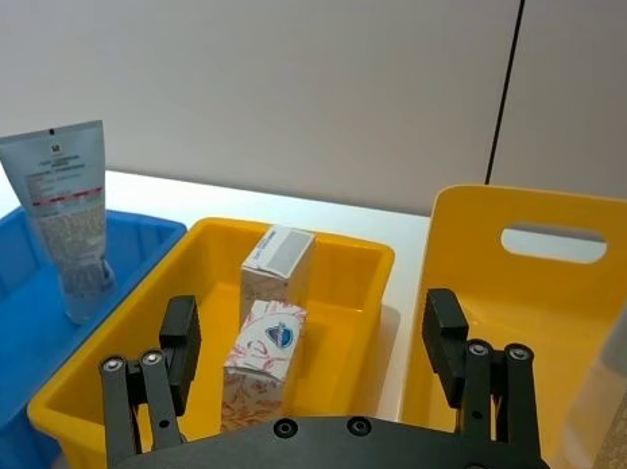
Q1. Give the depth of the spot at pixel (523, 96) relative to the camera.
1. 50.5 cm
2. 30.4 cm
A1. 1.

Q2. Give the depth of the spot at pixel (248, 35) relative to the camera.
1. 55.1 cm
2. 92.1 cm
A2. 1.

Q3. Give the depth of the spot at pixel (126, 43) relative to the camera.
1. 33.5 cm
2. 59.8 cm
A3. 2.

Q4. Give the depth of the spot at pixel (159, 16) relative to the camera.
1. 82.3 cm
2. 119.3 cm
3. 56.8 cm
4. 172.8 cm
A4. 3.

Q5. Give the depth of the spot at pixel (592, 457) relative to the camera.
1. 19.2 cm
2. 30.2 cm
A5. 2.

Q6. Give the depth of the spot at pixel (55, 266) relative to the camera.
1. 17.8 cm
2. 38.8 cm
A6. 2.

